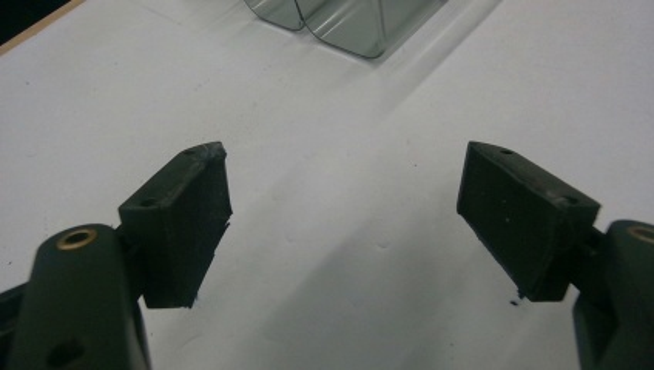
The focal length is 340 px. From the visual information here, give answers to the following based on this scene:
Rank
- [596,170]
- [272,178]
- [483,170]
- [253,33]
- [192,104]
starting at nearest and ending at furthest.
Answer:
[483,170] < [596,170] < [272,178] < [192,104] < [253,33]

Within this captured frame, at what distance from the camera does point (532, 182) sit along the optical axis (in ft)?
0.25

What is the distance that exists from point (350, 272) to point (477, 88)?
10.0cm

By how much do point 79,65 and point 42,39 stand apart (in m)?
0.09

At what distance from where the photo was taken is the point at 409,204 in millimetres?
128

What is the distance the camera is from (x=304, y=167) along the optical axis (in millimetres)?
150

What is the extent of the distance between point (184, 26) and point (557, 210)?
0.27 m

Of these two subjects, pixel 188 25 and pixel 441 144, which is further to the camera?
pixel 188 25

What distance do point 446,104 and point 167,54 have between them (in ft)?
0.63

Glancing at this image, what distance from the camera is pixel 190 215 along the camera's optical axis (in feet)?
0.27

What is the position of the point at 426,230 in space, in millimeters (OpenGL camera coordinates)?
(36, -17, -121)

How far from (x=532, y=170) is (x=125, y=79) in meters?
0.25

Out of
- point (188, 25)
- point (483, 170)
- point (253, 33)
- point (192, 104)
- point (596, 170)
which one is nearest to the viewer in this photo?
point (483, 170)

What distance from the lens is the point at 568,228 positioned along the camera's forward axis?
0.07m

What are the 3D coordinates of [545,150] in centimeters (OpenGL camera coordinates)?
(8.3, 1.3, -12.6)

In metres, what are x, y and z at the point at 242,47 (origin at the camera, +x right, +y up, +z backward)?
(-0.053, 0.089, -0.214)

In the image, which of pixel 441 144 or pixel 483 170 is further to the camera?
pixel 441 144

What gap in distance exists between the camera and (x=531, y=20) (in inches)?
6.47

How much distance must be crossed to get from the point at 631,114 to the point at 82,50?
35.6 centimetres

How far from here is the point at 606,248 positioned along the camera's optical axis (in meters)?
0.07

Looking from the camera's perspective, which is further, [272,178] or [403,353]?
[272,178]

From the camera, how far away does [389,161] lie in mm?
141

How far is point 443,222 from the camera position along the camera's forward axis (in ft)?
0.40
